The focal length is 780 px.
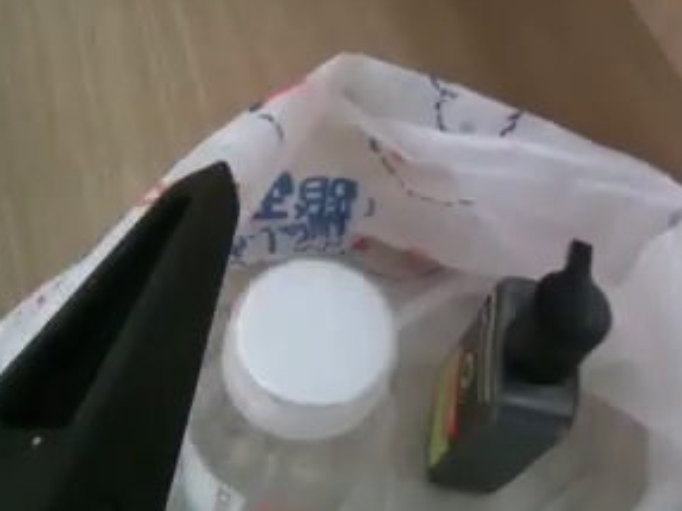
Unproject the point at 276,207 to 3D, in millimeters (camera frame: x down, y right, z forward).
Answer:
(-23, -28, 377)

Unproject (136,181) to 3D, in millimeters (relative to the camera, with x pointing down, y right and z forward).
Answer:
(-36, -97, 399)

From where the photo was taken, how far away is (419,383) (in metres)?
0.36

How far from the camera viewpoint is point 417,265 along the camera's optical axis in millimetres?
382

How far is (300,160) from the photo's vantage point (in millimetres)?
364

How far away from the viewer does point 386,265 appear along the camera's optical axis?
1.261 ft

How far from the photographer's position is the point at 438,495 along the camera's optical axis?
33.1cm

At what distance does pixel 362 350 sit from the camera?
8.65 inches

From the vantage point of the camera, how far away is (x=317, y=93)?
13.41 inches

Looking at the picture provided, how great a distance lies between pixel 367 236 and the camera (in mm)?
379

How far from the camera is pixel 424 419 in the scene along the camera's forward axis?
351mm
